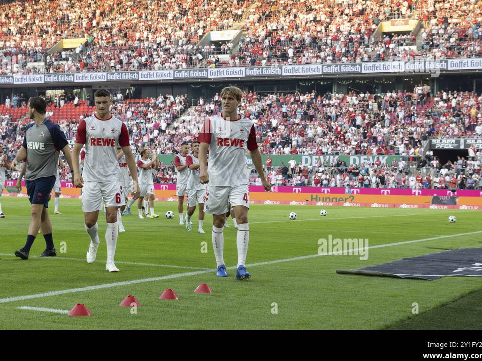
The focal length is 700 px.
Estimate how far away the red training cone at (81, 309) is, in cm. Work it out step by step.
Opposite edges: (68, 313), (91, 313)
Actual size ≈ 21.3 cm
Size in the image = 91 - 68 = 23 px
Distance from the camera = focal length × actual size / size in the image = 700 × 21.3 / 23 = 648.3 cm
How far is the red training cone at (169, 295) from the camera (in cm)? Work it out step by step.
Opposite edges: (158, 297), (178, 297)
Actual size ≈ 21.1 cm
Size in the image = 178 - 158 = 20 px
Distance from the camera = focal length × actual size / size in the image = 700 × 21.1 / 20 = 738.5 cm
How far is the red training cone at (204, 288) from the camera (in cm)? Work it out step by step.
Opposite edges: (193, 291), (212, 291)
Actual size ≈ 21.4 cm
Size in the image = 212 - 193 = 19 px
Distance from the camera = focal length × actual size / size in the image = 700 × 21.4 / 19 = 788.4 cm
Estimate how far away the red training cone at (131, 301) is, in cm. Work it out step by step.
Opposite edges: (119, 305), (140, 303)
Actual size ≈ 20.9 cm
Size in the image = √((140 - 119)² + (305 - 303)²) = 21 px
Distance from the camera = focal length × actual size / size in the image = 700 × 20.9 / 21 = 696.7 cm
